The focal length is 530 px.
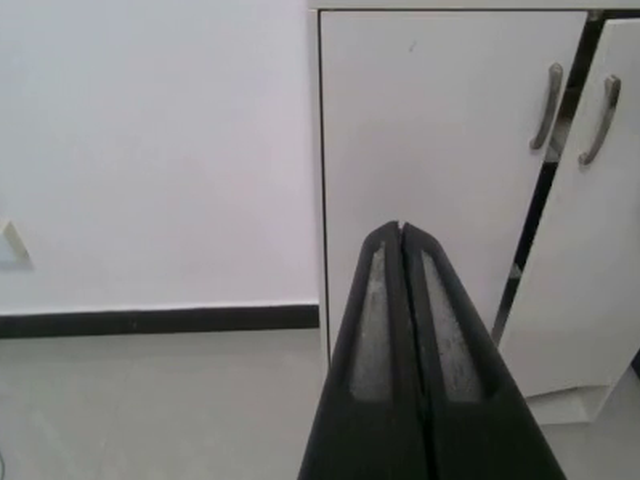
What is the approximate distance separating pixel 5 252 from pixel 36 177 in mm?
171

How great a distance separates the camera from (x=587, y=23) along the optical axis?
47.7 centimetres

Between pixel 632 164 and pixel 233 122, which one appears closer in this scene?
pixel 632 164

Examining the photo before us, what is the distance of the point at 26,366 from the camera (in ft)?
3.533

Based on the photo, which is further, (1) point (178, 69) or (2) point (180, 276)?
(2) point (180, 276)

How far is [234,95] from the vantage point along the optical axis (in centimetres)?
78.9

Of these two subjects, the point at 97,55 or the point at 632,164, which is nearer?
the point at 632,164

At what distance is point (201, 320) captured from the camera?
3.606 feet

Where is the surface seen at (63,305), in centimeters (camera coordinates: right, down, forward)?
(-50.4, 13.1, 107.0)

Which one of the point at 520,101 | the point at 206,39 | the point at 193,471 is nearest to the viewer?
the point at 520,101

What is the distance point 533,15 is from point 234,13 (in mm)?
411

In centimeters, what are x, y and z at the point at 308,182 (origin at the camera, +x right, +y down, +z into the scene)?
(-1.7, -9.5, 89.3)

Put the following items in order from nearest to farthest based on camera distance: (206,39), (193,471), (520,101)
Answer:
(520,101) < (206,39) < (193,471)

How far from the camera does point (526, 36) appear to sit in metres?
0.463

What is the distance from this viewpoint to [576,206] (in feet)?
1.952

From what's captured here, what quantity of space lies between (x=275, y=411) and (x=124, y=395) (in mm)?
292

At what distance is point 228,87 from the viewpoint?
782 millimetres

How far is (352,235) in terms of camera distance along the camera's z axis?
601 mm

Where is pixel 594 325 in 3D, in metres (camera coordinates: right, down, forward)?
(0.406, 0.126, 0.746)

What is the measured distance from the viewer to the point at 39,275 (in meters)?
1.018

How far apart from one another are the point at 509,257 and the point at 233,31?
471 millimetres

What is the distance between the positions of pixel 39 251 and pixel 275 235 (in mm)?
422

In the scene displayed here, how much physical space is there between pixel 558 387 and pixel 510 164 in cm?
49.9
